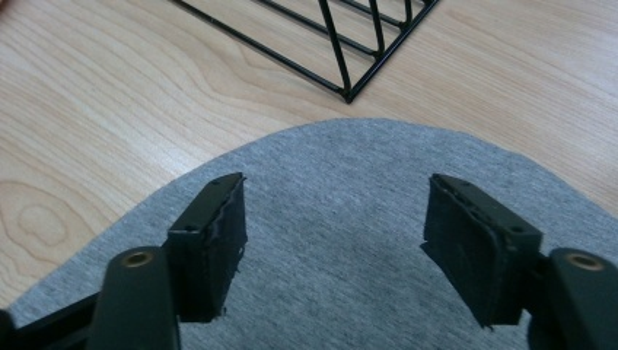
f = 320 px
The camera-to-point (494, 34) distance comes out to 18.7 centimeters.
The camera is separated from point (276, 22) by 18.7 centimeters.
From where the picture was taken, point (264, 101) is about 16.1 centimeters away.
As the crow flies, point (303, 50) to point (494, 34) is 11.5 centimeters.
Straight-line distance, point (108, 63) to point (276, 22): 9.6 centimeters.
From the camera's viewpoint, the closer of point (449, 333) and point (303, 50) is point (449, 333).
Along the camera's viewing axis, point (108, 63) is 17.1 centimeters out.
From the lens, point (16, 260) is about 12.4 centimeters away.
